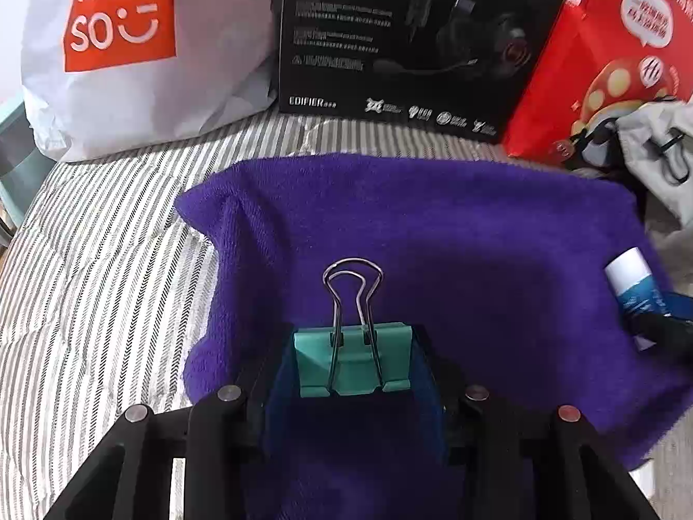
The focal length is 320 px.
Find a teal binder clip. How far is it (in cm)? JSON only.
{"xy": [367, 357], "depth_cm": 10.7}
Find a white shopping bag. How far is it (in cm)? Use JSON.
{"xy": [147, 42], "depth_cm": 12.7}
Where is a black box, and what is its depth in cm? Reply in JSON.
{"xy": [422, 5], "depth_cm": 17.4}
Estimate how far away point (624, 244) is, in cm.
21.7
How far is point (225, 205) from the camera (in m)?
0.150
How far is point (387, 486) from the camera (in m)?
0.115
